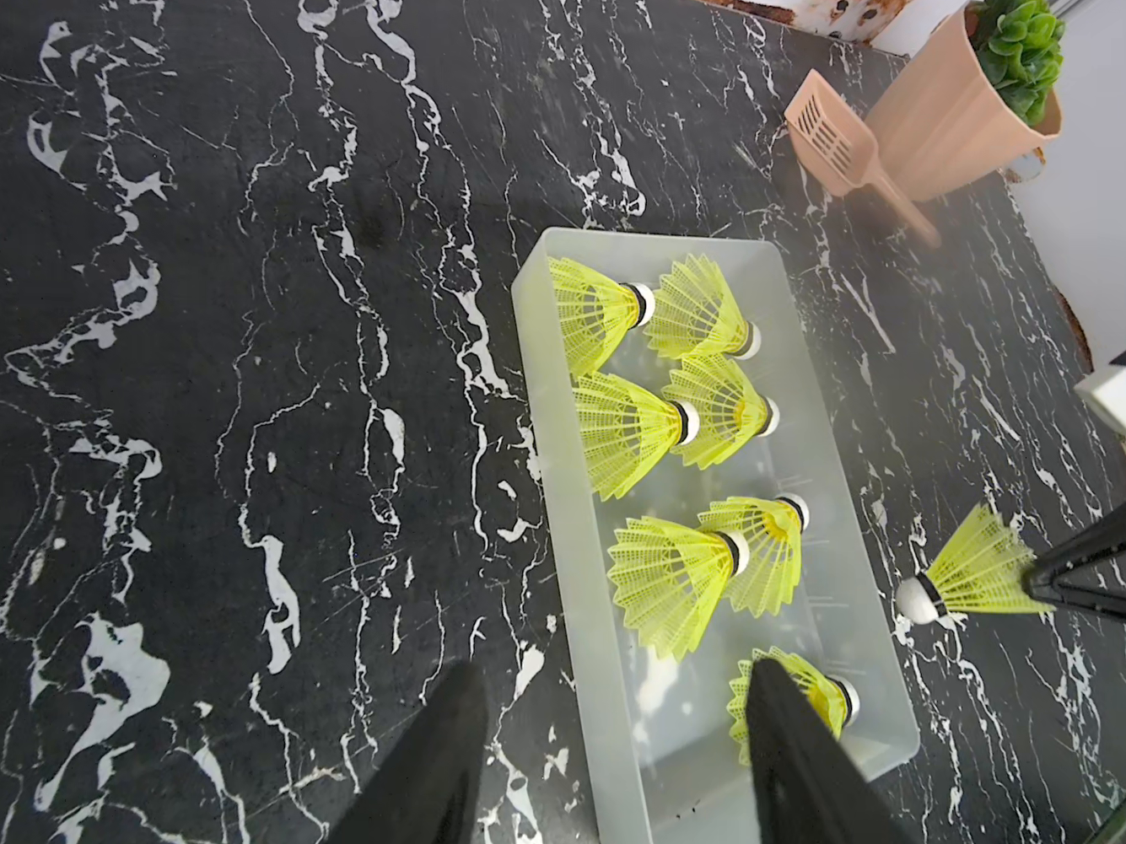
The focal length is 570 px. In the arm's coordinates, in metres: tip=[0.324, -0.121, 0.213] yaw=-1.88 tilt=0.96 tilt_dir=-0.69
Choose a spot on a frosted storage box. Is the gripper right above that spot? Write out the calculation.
Frosted storage box: pixel (573, 507)
Where the gripper would land: (416, 650)
Gap right in the picture ≈ 0.060 m
Gap up in the picture ≈ 0.060 m
Picture right, in the arm's axes = (cos(yaw), sin(yaw)) = (cos(-1.88), sin(-1.88)) = (-0.304, -0.953)
Picture up, in the arm's axes = (-sin(yaw), cos(yaw)) = (0.953, -0.304)
Move = gap right × picture right + gap up × picture up = 0.060 × (-0.304, -0.953) + 0.060 × (0.953, -0.304) = (0.039, -0.075) m
Target = tip + move = (0.324, -0.121) + (0.039, -0.075) = (0.363, -0.196) m
Length of the move = √(0.039² + (-0.075)²) = 0.085 m
Lined up (within 0.02 m)? 0.085 ≥ 0.02, so no
